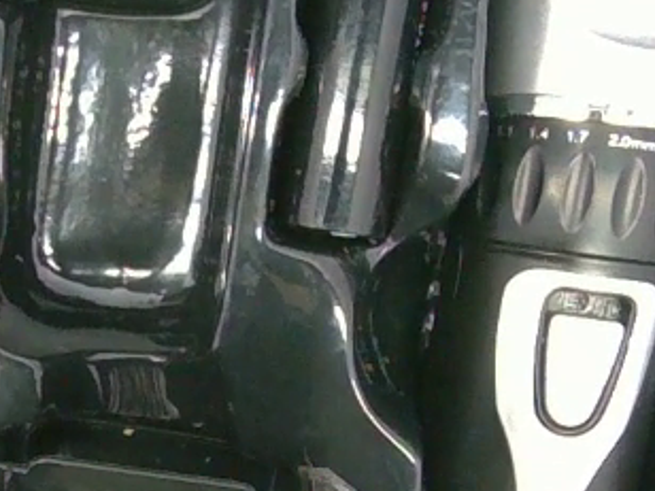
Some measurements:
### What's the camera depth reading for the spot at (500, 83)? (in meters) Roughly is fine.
0.15 metres.

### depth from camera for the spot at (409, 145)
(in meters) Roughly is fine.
0.15 metres.

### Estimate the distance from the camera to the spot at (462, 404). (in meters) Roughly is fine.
0.16 metres.

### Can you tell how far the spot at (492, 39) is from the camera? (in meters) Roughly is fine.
0.15 metres.

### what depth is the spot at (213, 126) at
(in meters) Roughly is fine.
0.17 metres.

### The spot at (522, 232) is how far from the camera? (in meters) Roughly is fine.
0.15 metres.

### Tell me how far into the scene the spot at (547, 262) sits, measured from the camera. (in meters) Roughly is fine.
0.15 metres.

